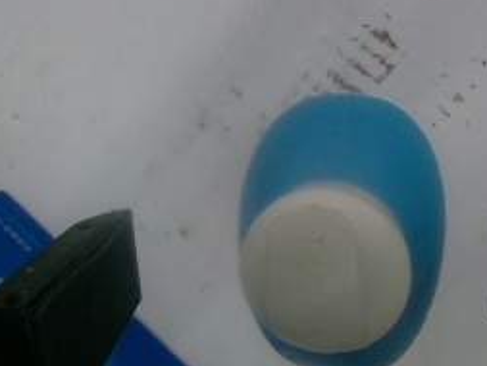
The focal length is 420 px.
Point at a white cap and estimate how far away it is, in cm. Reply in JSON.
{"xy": [318, 266], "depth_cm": 6.9}
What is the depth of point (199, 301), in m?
0.302
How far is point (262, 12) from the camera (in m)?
0.255
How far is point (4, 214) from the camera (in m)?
0.305
